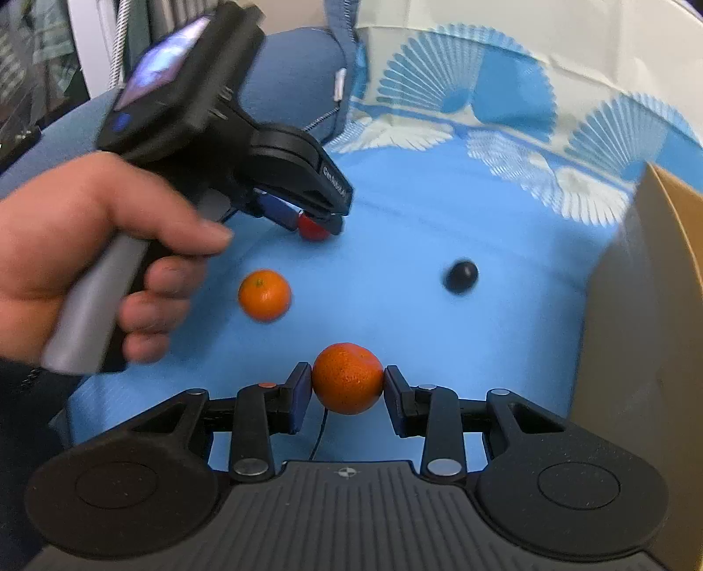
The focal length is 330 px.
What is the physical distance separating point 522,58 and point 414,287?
1.253ft

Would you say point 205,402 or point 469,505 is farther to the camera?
point 205,402

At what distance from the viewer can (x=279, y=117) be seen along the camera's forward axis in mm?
346

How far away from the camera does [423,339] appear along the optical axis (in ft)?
0.74

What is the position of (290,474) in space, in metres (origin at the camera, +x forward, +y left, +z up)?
(0.056, 0.011, -0.035)

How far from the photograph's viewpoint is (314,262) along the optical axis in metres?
0.28

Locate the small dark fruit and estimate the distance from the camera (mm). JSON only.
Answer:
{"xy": [459, 276], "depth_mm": 243}

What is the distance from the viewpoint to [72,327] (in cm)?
9.8

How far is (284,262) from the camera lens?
27.8 cm

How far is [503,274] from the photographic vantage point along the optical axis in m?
0.26

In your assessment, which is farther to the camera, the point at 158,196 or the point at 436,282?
the point at 436,282

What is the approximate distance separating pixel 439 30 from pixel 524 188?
0.26m

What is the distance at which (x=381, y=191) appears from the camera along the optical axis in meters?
0.34

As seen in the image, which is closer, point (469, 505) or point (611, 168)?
point (469, 505)

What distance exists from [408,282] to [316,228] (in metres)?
0.09

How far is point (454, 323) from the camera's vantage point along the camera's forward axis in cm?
23.3

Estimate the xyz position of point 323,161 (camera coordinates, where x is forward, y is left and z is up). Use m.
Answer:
(0.163, 0.014, 0.071)

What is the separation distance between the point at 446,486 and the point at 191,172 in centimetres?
15.9
